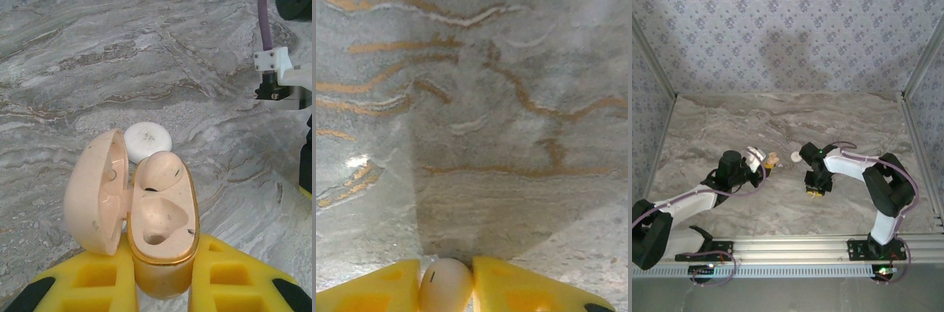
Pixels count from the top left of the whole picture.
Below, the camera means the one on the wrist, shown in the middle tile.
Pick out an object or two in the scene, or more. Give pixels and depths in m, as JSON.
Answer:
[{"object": "cream earbud", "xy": [442, 296], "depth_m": 0.083}, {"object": "veined desk", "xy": [348, 124], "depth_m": 0.069}]

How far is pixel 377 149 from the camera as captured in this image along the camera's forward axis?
7.2 centimetres

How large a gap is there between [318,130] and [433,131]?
0.027 metres

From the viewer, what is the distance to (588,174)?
0.075 meters

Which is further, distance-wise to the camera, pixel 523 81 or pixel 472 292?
pixel 472 292

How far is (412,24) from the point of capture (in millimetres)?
57

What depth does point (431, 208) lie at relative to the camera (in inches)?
3.23

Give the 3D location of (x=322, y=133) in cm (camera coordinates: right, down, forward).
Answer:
(-3.6, -0.5, 7.0)

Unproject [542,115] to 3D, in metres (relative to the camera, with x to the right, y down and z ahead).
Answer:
(0.015, -0.009, 0.067)

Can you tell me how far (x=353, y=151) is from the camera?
73 millimetres

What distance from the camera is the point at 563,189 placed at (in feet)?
0.253

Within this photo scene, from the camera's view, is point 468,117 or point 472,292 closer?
point 468,117

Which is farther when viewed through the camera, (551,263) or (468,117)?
(551,263)

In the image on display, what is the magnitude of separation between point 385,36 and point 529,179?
4.6 centimetres

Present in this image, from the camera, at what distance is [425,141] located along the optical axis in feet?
0.232

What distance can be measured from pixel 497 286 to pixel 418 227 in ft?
0.088

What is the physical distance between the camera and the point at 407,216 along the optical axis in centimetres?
8.4

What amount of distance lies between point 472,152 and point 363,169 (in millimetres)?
28
